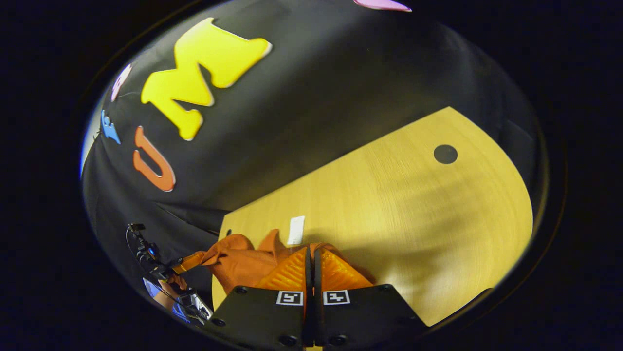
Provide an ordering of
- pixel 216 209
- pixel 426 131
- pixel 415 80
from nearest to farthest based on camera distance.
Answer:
pixel 415 80 < pixel 426 131 < pixel 216 209

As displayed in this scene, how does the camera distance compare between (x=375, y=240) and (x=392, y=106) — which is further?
(x=392, y=106)

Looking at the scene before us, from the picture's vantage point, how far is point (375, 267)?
0.701ft

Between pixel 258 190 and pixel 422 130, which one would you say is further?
pixel 258 190

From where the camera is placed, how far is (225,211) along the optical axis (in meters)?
0.683

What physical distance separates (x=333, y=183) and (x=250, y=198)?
14.00 inches

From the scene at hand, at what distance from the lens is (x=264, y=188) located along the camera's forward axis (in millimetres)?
530

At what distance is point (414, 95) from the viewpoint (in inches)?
10.23

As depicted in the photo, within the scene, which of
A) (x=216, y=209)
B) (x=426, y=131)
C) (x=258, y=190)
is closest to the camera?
(x=426, y=131)

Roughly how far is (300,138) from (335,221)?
233 mm

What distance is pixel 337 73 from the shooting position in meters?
0.234

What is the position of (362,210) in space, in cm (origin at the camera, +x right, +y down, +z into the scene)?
(10.3, 7.2, 30.4)

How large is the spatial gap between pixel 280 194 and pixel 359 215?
305 mm

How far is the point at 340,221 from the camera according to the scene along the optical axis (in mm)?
322

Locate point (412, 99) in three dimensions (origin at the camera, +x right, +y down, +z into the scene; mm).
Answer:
(243, -218, 271)

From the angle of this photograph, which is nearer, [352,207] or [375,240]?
[375,240]

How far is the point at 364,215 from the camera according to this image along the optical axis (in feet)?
0.964

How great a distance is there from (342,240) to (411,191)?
0.175 meters

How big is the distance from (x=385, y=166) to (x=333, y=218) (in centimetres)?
17.9

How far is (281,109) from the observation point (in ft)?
0.959

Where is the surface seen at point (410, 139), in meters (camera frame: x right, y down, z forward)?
(0.238, -0.111, 0.314)

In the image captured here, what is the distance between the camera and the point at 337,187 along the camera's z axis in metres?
0.384

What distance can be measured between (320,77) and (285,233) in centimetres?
43.4
